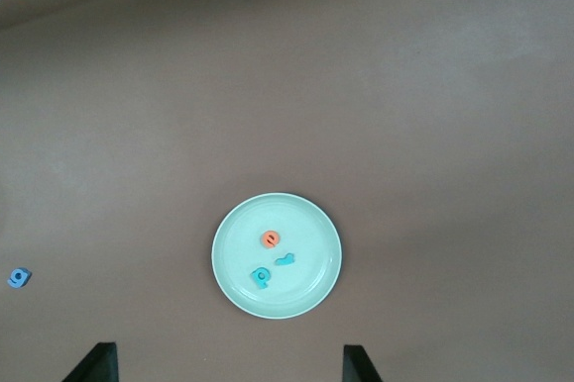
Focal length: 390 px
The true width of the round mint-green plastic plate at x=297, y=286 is 0.20 meters.
